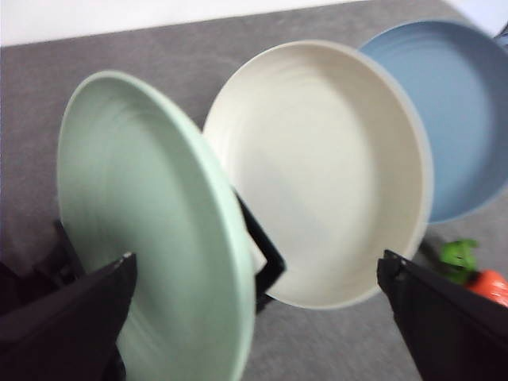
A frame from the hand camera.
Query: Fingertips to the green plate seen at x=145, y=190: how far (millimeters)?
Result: Around 106 mm to the green plate seen at x=145, y=190.
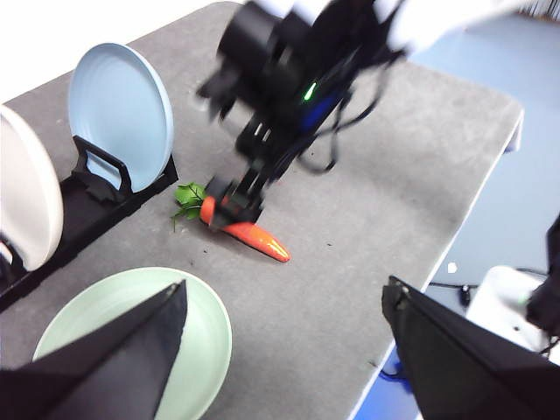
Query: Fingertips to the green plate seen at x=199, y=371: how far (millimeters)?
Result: Around 337 mm to the green plate seen at x=199, y=371.
